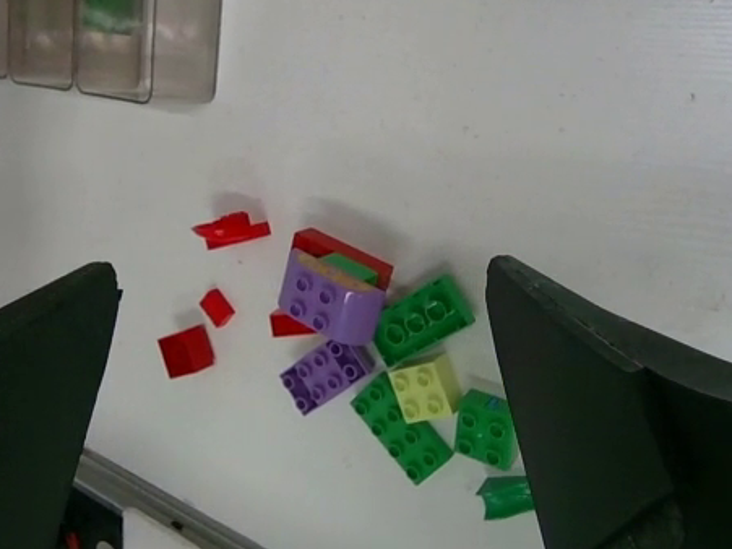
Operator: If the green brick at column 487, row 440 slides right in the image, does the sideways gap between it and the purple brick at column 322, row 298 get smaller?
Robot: No
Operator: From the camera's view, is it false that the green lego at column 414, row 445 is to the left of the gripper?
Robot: Yes
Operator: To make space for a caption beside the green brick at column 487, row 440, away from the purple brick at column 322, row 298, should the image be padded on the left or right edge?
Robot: Right
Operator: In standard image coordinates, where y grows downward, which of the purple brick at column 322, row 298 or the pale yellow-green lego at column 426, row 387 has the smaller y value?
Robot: The purple brick
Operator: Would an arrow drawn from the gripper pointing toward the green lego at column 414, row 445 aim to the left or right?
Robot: Right
